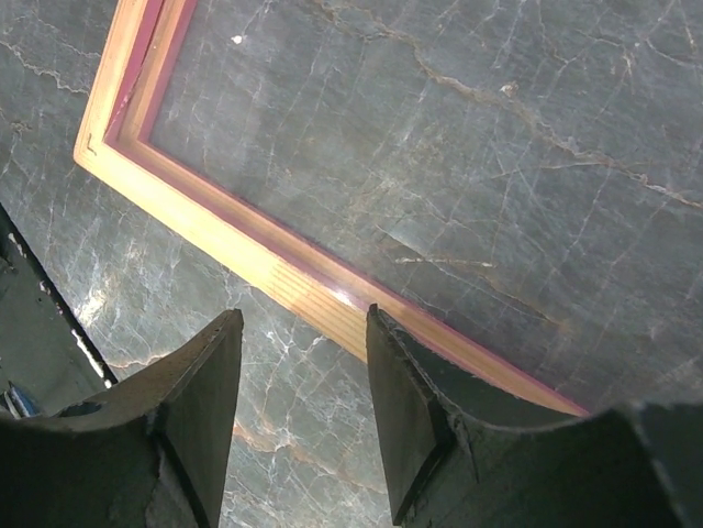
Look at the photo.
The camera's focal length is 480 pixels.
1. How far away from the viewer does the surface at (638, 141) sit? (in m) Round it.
0.14
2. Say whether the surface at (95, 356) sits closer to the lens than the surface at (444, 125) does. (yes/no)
no
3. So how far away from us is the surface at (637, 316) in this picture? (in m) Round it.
0.15
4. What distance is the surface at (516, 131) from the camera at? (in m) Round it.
0.15
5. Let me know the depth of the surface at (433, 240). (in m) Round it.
0.17
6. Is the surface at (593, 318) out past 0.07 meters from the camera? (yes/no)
yes
